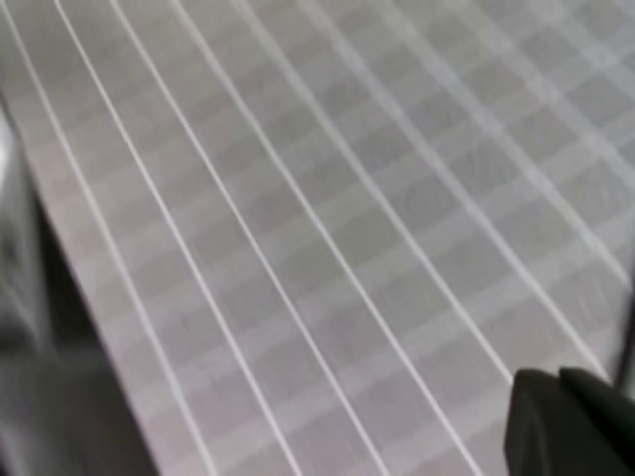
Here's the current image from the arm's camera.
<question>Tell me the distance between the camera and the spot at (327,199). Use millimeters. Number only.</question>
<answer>326</answer>
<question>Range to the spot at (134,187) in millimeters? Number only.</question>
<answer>340</answer>
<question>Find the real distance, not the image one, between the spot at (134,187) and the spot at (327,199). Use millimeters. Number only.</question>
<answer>109</answer>
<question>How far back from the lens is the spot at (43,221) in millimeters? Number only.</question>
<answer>337</answer>
